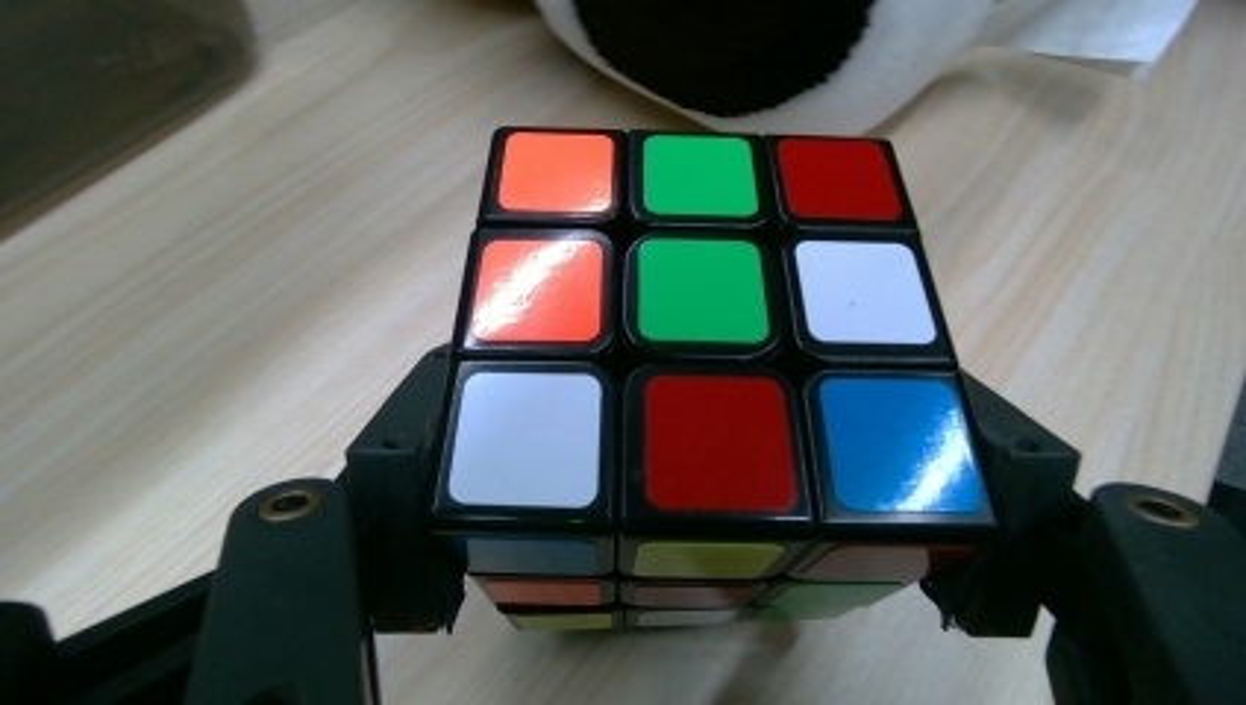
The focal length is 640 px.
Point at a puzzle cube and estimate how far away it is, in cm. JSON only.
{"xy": [700, 330], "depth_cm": 7.3}
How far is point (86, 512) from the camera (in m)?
0.13
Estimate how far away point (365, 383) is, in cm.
14.6
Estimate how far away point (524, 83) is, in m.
0.21
